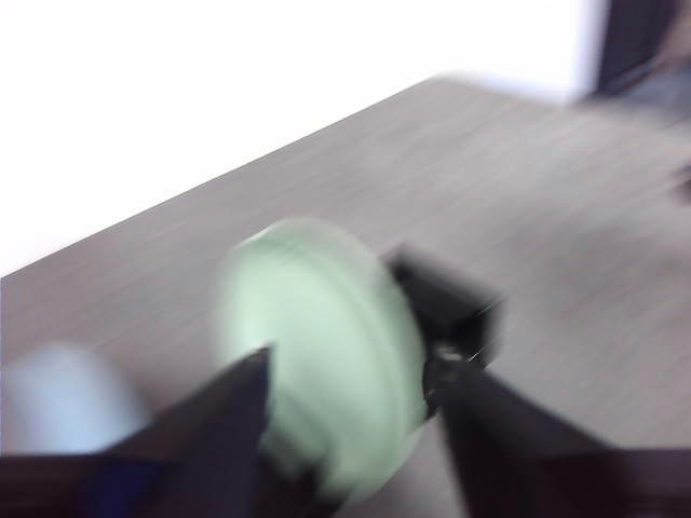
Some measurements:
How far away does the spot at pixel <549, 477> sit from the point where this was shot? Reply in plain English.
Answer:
7.1 centimeters.
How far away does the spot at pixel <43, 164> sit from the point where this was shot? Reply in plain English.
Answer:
60.4 centimeters.
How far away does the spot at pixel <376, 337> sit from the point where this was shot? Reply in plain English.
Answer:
29.9 centimeters.
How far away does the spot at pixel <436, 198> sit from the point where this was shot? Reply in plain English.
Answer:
67.8 centimeters.
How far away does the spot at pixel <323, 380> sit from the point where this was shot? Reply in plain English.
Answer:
33.8 centimeters.
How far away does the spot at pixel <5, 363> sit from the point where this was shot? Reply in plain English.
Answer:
51.9 centimeters.
